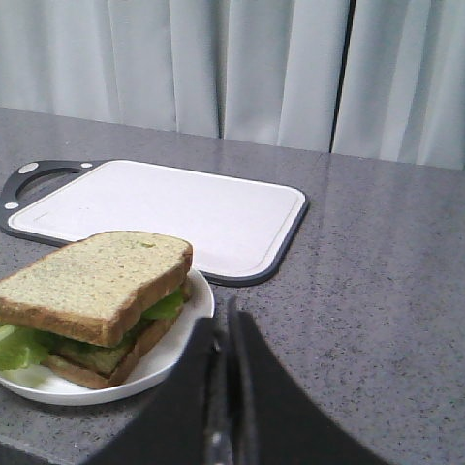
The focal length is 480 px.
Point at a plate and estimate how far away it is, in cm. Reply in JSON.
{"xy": [37, 383], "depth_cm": 32.8}
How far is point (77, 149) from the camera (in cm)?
77.7
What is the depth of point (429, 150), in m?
0.738
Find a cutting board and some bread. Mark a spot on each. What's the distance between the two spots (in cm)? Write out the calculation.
Cutting board: pixel (239, 223), depth ≈ 54.5 cm
Bread: pixel (86, 293), depth ≈ 31.7 cm
Difference across the image ≈ 12.2 cm
Depth difference = 54.5 − 31.7 = 22.8 cm
Distance = √(difference across the image² + depth difference²) = √(12.2² + 22.8²) = 25.9 cm
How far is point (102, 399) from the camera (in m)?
0.306
